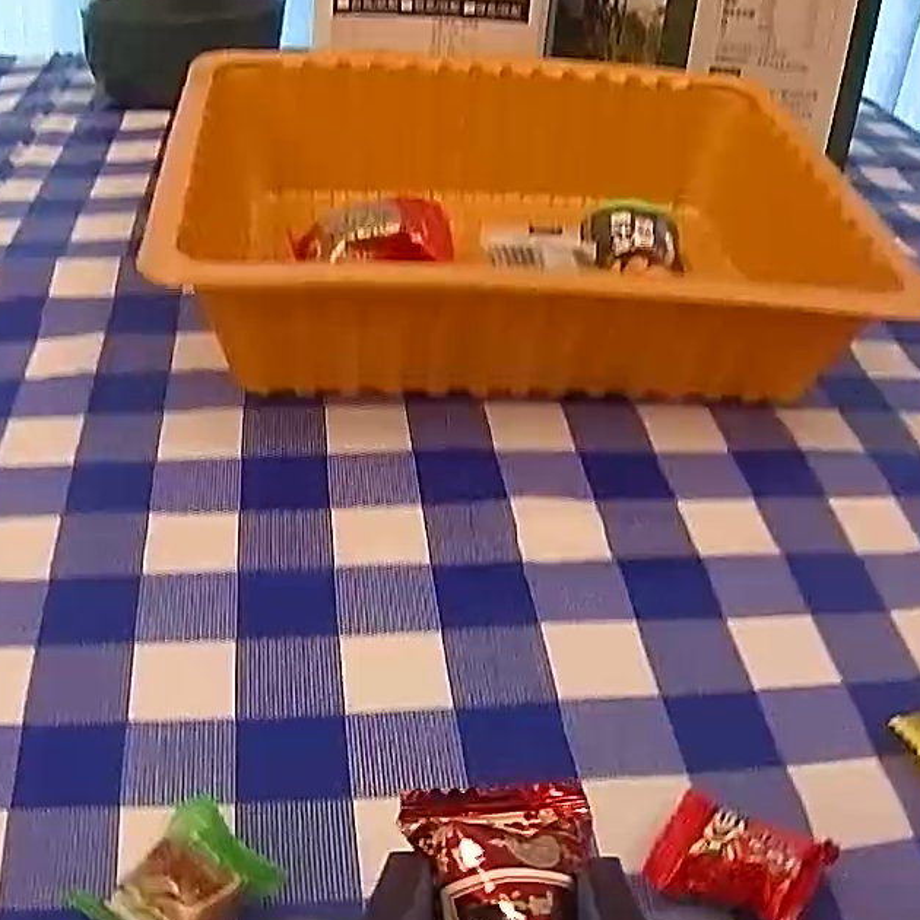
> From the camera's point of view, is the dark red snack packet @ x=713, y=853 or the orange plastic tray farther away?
orange plastic tray
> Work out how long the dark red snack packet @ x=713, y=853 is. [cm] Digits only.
3.8
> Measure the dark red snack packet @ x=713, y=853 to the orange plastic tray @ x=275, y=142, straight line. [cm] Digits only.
38.5
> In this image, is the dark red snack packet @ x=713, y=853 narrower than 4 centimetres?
yes
